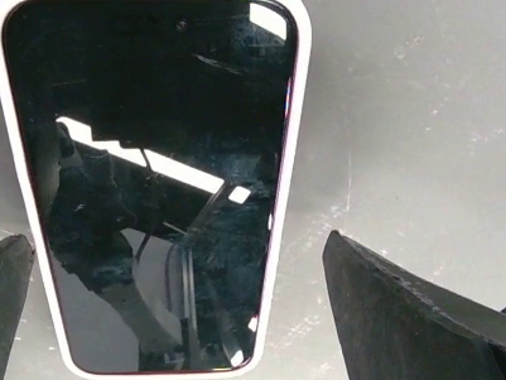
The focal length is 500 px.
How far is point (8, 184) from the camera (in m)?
0.15
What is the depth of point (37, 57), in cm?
12.2
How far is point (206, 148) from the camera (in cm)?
14.0
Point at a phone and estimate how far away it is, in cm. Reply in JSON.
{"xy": [149, 85], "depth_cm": 12.8}
